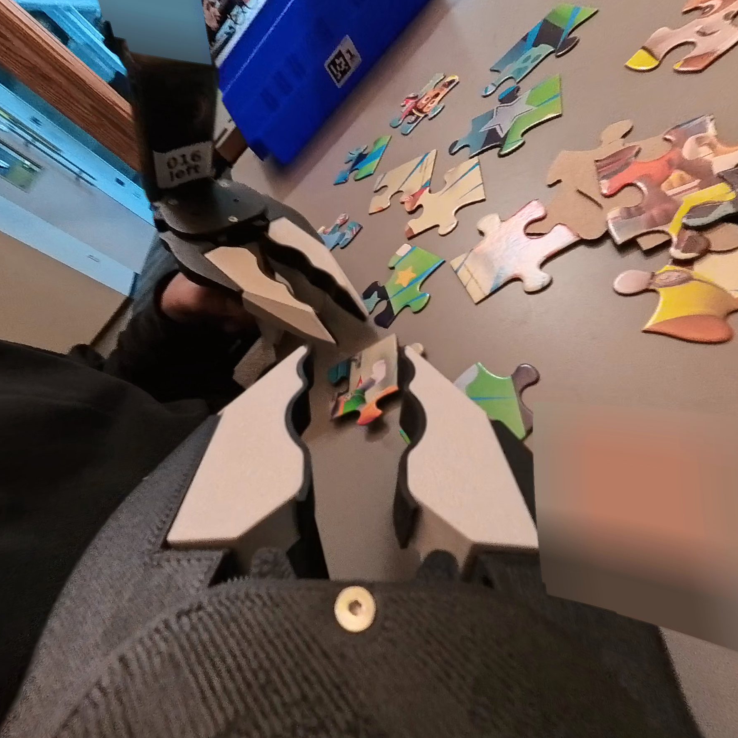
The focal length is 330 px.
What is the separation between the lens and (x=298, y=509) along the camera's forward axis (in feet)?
0.23

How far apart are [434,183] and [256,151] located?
30.0cm

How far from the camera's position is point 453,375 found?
7.35 inches

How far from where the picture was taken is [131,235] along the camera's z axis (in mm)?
4324

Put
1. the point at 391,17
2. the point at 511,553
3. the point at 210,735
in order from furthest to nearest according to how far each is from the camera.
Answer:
the point at 391,17 > the point at 511,553 > the point at 210,735

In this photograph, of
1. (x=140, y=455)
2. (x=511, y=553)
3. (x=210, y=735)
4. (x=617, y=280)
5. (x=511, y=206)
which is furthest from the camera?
(x=140, y=455)

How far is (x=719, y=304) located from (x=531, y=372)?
0.222ft

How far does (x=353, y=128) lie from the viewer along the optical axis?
0.39 metres

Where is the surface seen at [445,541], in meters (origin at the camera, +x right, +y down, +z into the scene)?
(0.015, 0.035, 0.067)

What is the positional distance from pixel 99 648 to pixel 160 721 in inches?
0.67

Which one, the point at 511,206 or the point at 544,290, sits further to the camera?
the point at 511,206

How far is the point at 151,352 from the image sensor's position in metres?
0.33

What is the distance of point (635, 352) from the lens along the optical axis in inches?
5.60

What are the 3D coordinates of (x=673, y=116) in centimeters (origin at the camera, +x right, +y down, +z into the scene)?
(15.1, -12.5, 17.6)

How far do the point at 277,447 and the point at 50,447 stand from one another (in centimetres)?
22.7

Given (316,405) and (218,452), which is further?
(316,405)

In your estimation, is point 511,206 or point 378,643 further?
point 511,206

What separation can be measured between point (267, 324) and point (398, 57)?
37.7 centimetres

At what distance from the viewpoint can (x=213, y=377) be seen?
37.1 centimetres

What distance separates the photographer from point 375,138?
35.1 centimetres

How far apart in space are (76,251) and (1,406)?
4.54 meters

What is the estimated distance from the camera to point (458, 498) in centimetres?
7.1

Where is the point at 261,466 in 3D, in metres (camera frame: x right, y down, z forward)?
(-0.025, 0.023, 0.076)
